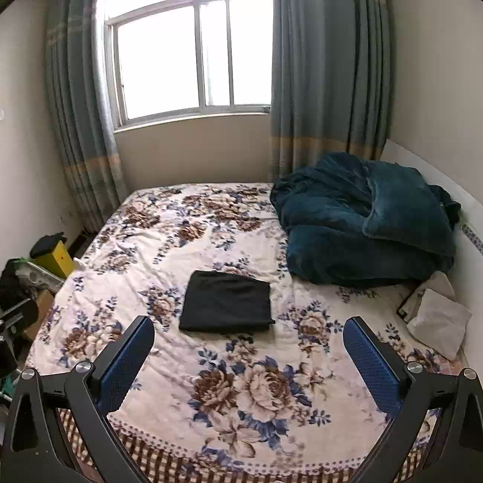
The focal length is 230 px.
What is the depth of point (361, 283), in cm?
79.6
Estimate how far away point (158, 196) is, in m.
1.358
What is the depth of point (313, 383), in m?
0.557
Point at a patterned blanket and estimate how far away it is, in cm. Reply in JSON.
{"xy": [279, 403], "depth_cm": 51.9}
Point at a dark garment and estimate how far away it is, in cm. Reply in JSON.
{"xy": [362, 223], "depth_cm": 71.4}
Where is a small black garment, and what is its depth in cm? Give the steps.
Position in the image: (221, 302)
Endpoints: (184, 300), (269, 305)
Apparent size = √((269 - 184)² + (305 - 300)²) = 85 px
True size ≈ 29.1 cm
Distance = focal length × true size / apparent size = 230 × 29.1 / 85 = 78.7 cm
